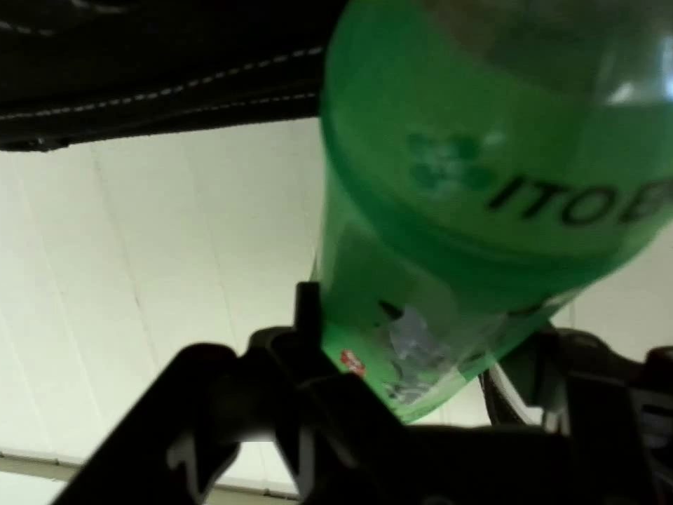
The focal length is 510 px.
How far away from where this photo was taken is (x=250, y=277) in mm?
404

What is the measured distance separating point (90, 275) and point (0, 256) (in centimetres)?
9.8

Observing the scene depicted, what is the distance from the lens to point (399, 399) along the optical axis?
14.0 centimetres

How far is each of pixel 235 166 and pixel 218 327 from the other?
0.143m

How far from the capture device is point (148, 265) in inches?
16.71

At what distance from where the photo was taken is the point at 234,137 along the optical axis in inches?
14.25

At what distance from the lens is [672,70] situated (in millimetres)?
65

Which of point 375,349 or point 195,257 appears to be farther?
point 195,257

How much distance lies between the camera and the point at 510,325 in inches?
3.91

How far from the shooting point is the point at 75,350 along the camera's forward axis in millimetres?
482

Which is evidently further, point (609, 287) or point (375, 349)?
point (609, 287)

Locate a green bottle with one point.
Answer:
(486,203)

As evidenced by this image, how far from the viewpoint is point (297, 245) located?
0.384 metres

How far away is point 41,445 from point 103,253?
0.271 meters

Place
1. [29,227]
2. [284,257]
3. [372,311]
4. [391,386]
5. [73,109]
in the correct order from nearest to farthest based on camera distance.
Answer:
[372,311]
[391,386]
[73,109]
[284,257]
[29,227]

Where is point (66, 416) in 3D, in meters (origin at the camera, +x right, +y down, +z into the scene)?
(-0.280, 0.170, 0.519)

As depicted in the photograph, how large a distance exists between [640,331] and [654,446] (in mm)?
251

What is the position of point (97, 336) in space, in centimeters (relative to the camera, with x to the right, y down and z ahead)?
(-22.4, 7.8, 46.9)
